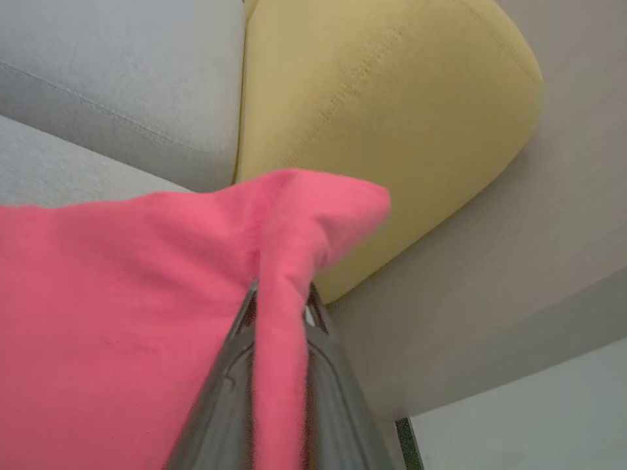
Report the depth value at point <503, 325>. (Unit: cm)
It's about 46.1 cm away.
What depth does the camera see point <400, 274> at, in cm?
Roughly 60.7 cm from the viewpoint.
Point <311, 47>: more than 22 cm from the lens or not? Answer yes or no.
yes
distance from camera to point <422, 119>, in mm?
Around 414 mm.
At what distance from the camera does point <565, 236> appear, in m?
Approximately 0.442 m.
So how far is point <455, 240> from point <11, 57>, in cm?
65.9 cm or so.
